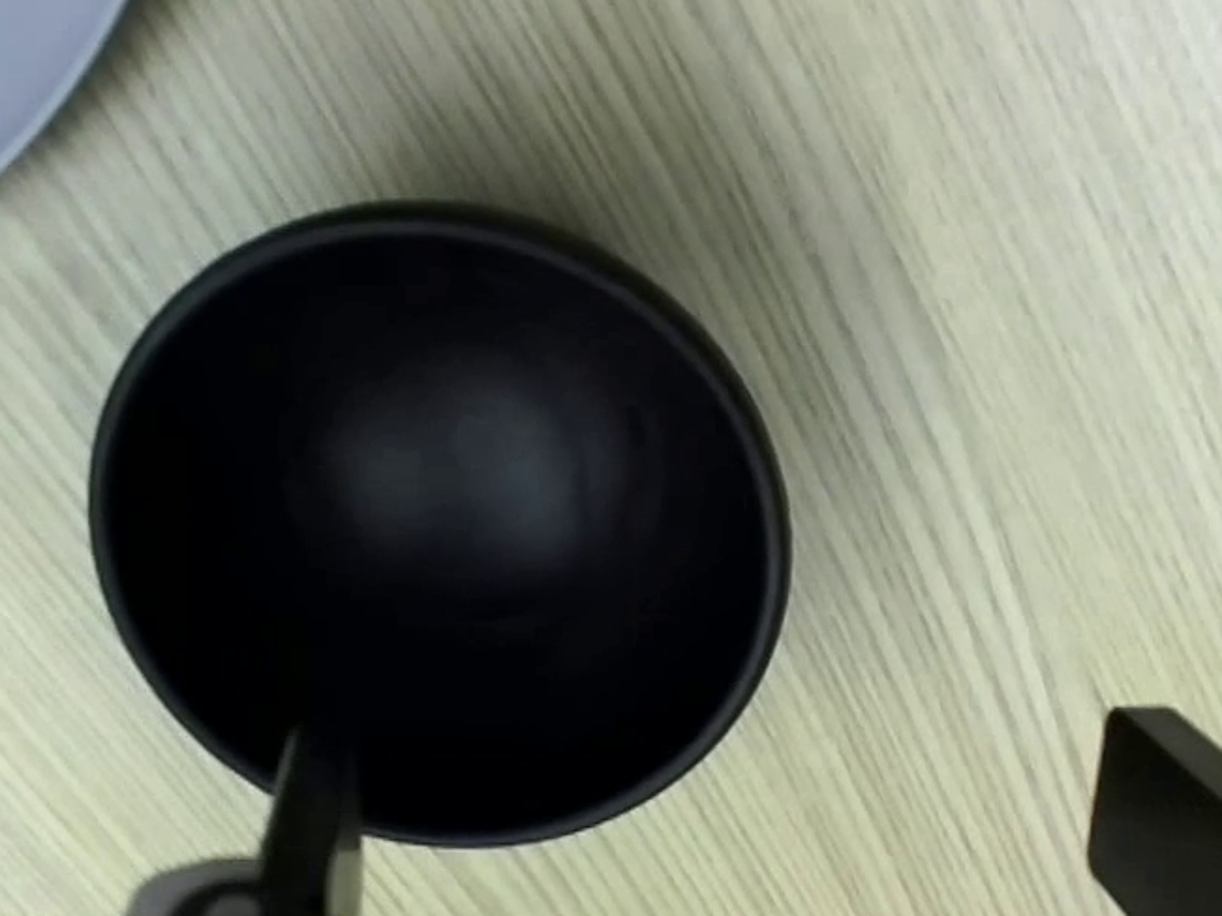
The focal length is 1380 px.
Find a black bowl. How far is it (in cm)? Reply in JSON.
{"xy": [436, 487], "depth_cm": 27.9}
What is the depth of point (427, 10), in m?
0.25
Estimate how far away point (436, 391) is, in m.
0.27
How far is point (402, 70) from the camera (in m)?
0.25
